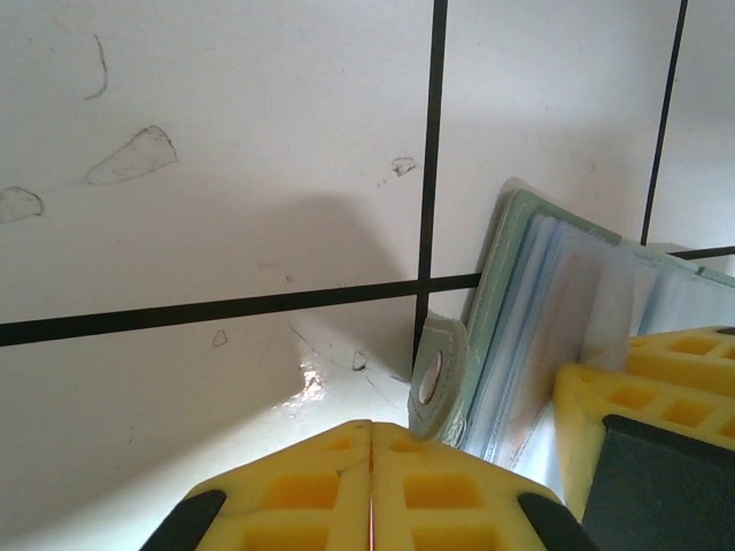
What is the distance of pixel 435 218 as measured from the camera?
11.5 centimetres

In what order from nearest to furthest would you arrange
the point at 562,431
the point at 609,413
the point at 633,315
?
1. the point at 609,413
2. the point at 562,431
3. the point at 633,315

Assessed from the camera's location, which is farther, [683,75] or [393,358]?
[683,75]

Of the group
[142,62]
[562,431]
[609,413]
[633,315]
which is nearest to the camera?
[142,62]

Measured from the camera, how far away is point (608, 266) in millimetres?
144

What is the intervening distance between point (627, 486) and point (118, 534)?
0.350 ft

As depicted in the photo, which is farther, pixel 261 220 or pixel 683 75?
pixel 683 75

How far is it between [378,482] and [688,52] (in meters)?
0.176

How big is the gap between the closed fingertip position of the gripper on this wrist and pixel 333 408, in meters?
0.020

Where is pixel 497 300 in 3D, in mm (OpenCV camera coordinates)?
(37, 6, 127)

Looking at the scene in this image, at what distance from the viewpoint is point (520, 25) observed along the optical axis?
4.54 inches

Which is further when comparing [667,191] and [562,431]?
[667,191]

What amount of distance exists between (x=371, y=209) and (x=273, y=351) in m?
0.039

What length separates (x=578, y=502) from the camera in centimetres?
10.9

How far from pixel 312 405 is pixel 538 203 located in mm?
84

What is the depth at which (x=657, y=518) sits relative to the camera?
0.300ft

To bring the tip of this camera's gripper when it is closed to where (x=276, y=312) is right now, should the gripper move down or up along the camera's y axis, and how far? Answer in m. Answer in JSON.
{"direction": "up", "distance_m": 0.027}

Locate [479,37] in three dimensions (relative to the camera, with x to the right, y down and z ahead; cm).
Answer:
(2.8, -5.9, 11.0)

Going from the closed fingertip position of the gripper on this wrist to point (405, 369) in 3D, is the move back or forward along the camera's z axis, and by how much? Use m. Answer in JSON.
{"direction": "forward", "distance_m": 0.027}

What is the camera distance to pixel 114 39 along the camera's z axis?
0.074 m

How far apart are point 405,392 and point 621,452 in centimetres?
5.2

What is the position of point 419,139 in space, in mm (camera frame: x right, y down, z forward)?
(13, -33, 107)

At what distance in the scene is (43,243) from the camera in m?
0.075

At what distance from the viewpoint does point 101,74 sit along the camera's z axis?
7.4cm

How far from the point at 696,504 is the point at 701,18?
0.514 feet

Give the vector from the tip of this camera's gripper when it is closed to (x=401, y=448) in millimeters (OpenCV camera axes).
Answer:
(5, -5, -15)

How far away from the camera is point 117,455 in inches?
3.48
